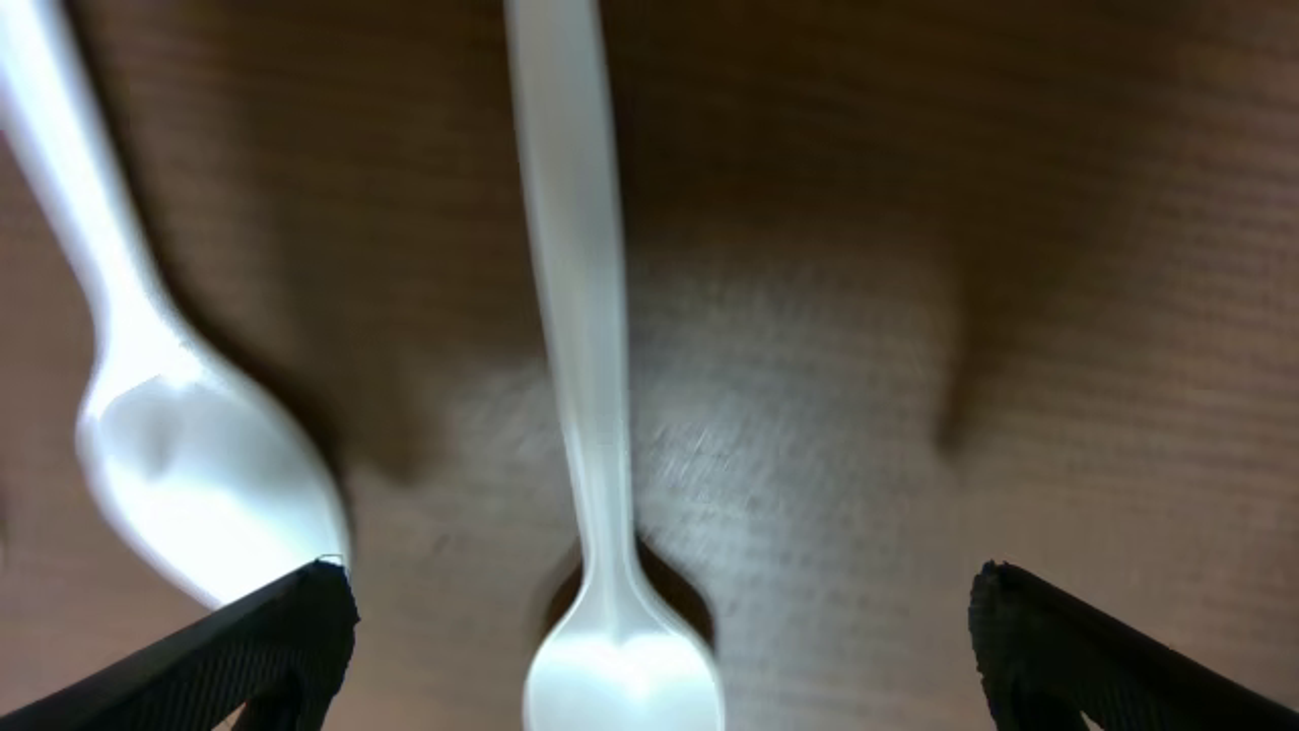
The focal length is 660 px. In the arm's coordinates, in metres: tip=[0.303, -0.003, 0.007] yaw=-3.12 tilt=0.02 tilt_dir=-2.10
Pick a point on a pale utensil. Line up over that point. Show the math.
Pale utensil: pixel (210, 480)
Going straight down, the gripper lands at: (649, 514)
Error right in the picture ≈ -0.071 m
Error up in the picture ≈ 0.010 m
Picture right, in the arm's axes = (cos(yaw), sin(yaw)) = (cos(-3.12), sin(-3.12)) = (-1.000, -0.022)
Picture up, in the arm's axes = (-sin(yaw), cos(yaw)) = (0.022, -1.000)
Move = error right × picture right + error up × picture up = -0.071 × (-1.000, -0.022) + 0.010 × (0.022, -1.000) = (0.071, -0.008) m
Goal = tip + move = (0.303, -0.003) + (0.071, -0.008) = (0.374, -0.011) m
Length of the move = √(0.071² + (-0.008)²) = 0.071 m
Lined up to begin with (within 0.02 m)? 0.071 ≥ 0.02, so no
